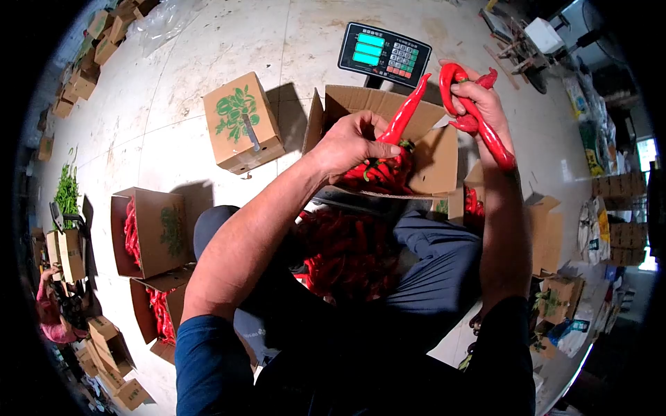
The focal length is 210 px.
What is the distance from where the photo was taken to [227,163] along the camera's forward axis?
589mm

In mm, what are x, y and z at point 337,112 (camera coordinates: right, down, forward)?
(-4, -247, 495)

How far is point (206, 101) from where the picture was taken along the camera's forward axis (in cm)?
57.2

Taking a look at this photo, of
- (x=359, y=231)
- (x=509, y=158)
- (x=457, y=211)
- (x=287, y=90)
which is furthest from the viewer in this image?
(x=287, y=90)

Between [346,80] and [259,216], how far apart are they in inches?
30.58

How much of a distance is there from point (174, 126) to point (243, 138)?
0.51m

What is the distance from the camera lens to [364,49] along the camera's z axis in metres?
0.45

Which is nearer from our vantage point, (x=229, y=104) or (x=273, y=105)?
(x=229, y=104)

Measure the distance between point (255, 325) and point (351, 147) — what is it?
0.34 meters

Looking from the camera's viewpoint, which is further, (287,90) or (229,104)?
(287,90)

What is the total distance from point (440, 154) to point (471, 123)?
0.25m

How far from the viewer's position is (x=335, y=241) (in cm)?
69.3

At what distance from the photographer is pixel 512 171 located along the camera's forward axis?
214mm

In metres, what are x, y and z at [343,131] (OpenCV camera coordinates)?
(0.005, -0.103, 0.265)

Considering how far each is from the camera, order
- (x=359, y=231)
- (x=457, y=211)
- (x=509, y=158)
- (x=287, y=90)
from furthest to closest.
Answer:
(x=287, y=90), (x=359, y=231), (x=457, y=211), (x=509, y=158)

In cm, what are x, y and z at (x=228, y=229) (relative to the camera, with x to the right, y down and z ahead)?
(-13.6, 2.3, 23.6)

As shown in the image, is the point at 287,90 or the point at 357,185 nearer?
the point at 357,185

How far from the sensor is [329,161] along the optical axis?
259 millimetres

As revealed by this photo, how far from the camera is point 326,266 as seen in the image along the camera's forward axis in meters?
0.68

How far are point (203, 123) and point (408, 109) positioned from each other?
0.89 m

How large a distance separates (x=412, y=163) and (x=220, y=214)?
517 mm

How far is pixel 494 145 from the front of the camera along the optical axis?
0.715 feet

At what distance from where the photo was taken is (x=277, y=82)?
29.57 inches
